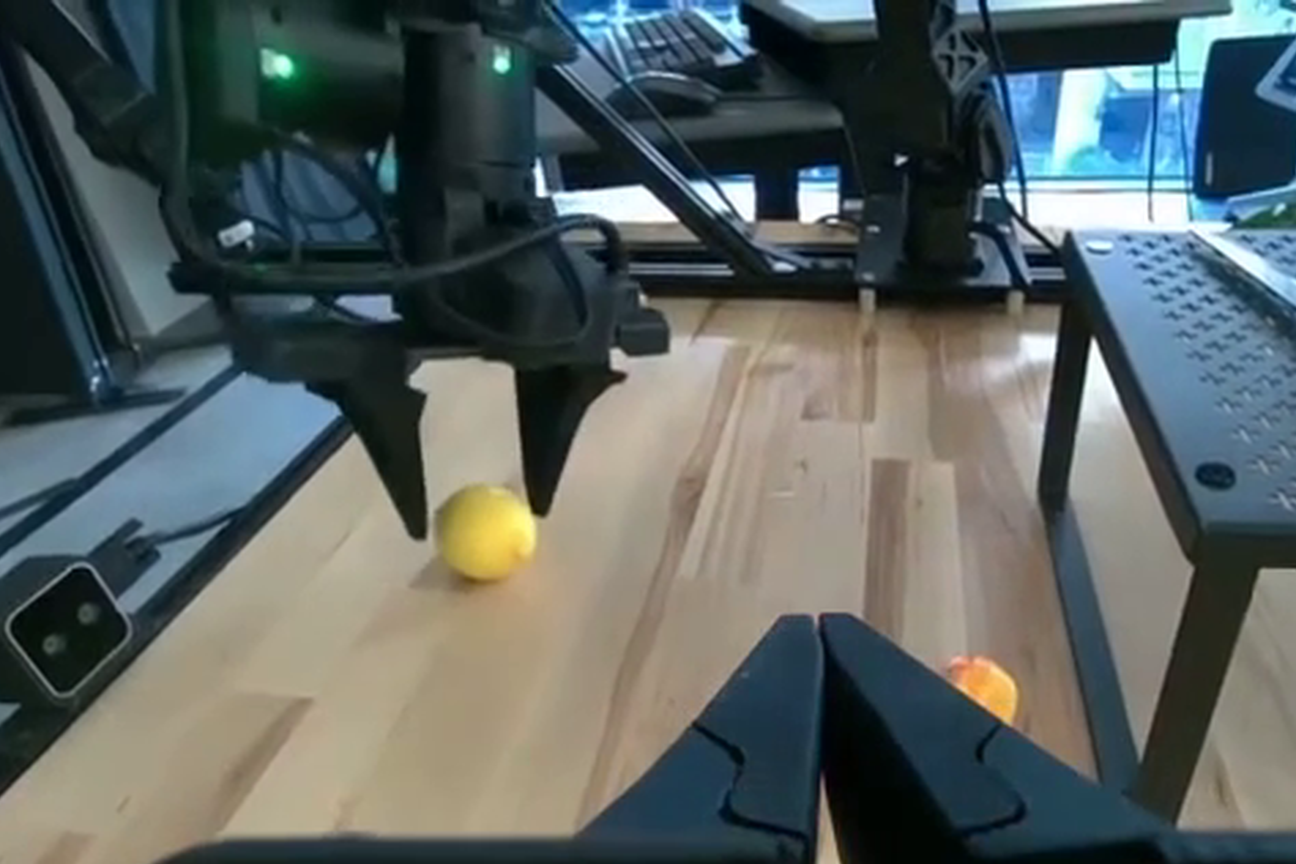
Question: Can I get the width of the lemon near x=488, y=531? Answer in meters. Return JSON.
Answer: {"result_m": 0.045}

